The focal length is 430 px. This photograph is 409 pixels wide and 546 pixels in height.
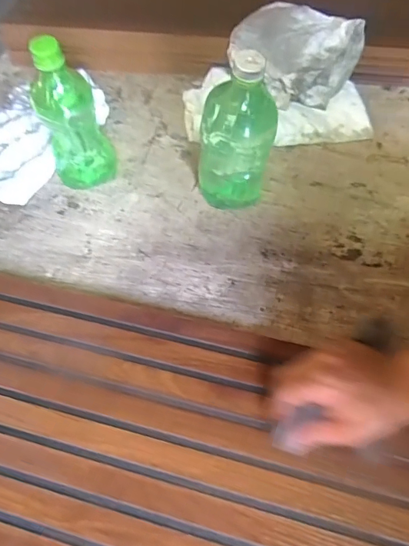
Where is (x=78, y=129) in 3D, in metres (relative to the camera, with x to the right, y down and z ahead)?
(-0.148, -0.167, 0.501)

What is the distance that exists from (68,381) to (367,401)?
0.276 meters

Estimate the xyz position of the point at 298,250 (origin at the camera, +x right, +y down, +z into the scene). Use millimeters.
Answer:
(115, -28, 524)

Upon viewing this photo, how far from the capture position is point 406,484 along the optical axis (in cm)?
36.7

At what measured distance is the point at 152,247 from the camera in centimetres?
53.6

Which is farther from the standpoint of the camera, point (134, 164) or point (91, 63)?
point (91, 63)

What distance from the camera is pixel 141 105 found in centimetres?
69.7

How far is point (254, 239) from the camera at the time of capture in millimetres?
537

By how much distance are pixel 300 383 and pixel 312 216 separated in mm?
266

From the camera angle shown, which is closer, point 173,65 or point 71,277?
point 71,277

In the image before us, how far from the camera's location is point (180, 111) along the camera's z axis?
2.240ft

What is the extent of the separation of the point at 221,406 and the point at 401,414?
0.510 ft

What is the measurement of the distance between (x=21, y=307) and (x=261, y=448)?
29.3 cm

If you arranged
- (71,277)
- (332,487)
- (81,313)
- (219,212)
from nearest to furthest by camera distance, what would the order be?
(332,487), (81,313), (71,277), (219,212)

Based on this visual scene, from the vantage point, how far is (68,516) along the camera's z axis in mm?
361

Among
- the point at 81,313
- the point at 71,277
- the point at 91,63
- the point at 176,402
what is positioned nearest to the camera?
the point at 176,402

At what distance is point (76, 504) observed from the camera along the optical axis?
14.38 inches

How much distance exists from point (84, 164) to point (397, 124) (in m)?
0.472

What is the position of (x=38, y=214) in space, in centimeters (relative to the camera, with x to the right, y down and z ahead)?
(-22.0, -7.8, 57.1)

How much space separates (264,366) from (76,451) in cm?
19.2

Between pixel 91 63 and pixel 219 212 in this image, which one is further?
pixel 91 63

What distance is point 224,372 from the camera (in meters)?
0.422

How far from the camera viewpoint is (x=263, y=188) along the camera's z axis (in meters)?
0.587
